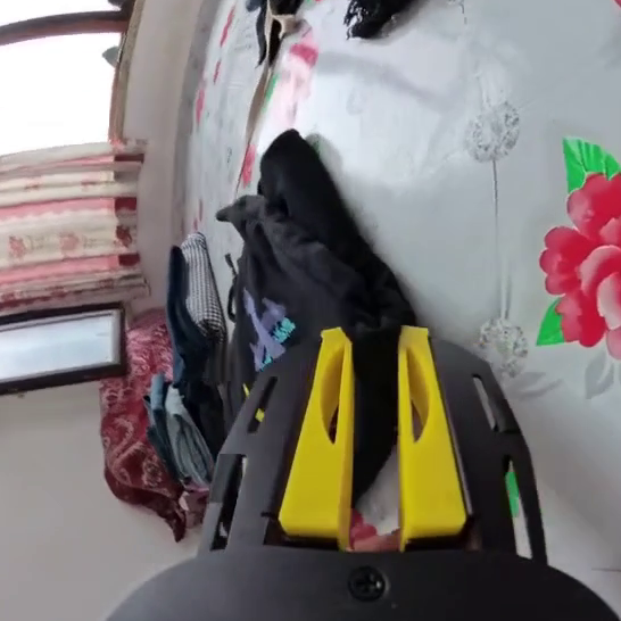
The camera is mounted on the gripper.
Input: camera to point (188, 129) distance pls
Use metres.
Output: 1.699
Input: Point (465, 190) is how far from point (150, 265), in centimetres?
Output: 247.0
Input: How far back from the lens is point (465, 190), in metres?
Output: 0.197
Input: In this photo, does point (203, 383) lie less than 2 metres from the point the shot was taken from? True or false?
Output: True.
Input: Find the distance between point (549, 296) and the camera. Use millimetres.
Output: 149
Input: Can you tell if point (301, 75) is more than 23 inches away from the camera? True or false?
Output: False.
